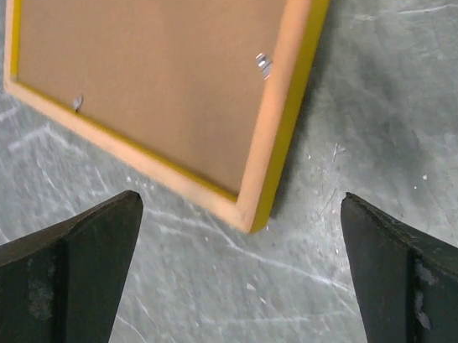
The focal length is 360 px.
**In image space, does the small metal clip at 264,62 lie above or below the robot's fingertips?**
above

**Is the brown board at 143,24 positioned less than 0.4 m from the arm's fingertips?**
yes

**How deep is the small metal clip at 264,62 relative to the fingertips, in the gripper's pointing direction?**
0.101 m

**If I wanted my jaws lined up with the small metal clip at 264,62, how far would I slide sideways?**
0.011 m to the right

